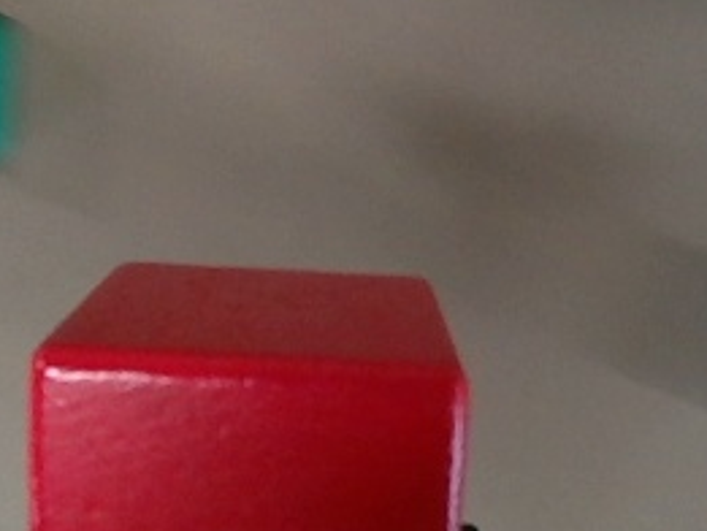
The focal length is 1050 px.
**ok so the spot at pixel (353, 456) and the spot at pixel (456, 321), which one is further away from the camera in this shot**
The spot at pixel (456, 321).

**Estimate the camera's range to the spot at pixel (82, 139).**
35.5 cm.

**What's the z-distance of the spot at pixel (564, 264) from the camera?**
33.2 cm.

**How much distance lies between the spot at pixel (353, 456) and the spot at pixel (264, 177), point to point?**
22.9 cm.

